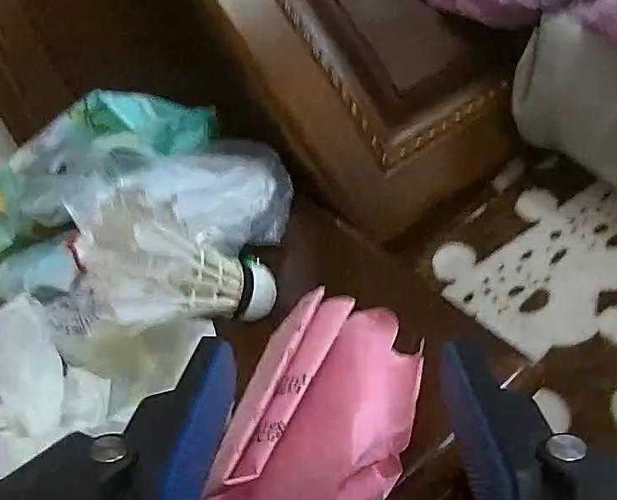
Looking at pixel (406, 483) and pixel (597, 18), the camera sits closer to pixel (406, 483).
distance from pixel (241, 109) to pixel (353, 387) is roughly 25.1 cm
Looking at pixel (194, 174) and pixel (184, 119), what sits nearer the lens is pixel (194, 174).
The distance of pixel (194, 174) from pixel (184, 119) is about 7.5 cm.
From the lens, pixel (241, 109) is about 35.3 cm away.
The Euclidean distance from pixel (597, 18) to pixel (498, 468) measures 25.0 cm.
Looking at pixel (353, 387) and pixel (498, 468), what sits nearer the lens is pixel (498, 468).
